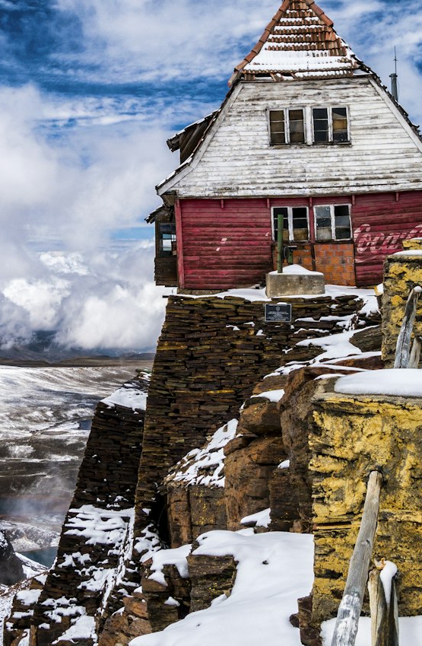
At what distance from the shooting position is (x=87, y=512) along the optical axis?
826 inches

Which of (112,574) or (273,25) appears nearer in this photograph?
(112,574)

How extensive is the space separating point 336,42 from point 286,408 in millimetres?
15752

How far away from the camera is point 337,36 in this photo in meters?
22.8

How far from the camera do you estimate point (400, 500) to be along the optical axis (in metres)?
4.59

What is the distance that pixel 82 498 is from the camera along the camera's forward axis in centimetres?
2123

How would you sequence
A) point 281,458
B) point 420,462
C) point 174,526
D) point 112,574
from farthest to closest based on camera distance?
point 112,574
point 174,526
point 281,458
point 420,462

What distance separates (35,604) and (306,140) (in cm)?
1463

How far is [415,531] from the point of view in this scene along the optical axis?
4.59m

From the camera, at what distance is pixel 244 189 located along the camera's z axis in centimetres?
2161

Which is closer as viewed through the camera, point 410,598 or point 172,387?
point 410,598

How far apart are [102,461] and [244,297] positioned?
7.06 meters

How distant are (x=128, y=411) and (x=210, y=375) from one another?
6.01 meters

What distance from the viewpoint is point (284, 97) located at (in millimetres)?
21846

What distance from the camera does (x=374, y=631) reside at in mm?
3615

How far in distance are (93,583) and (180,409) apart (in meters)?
5.30

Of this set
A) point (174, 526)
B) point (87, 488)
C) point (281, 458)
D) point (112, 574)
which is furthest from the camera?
point (87, 488)

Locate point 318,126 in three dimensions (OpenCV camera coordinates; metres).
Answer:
(3.18, -5.81, 21.97)

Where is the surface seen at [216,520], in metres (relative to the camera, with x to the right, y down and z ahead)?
(0.07, 3.13, 12.52)

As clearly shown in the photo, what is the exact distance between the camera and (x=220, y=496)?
12396mm

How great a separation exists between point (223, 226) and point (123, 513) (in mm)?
8429

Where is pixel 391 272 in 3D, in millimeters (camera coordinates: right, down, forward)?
(2320, -669, 9774)

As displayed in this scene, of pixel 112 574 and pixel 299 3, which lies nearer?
pixel 112 574
